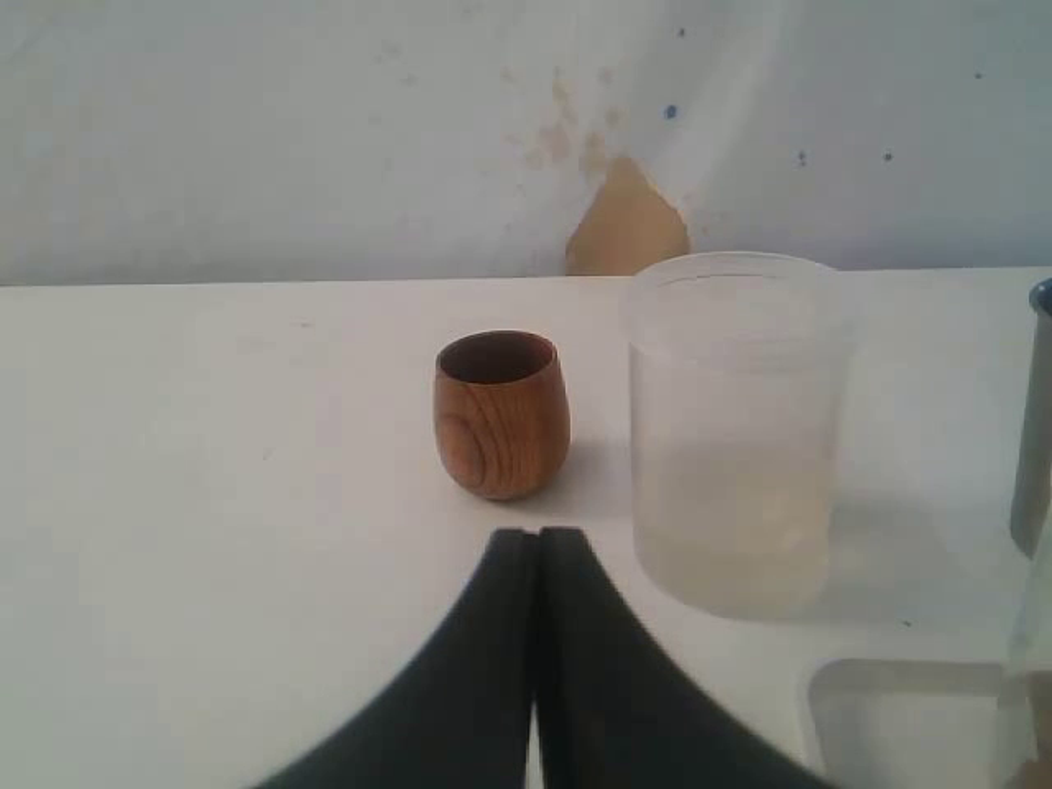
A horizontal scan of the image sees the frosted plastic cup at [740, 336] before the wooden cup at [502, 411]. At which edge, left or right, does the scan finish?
Left

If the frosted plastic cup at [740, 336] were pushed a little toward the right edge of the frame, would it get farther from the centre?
Yes

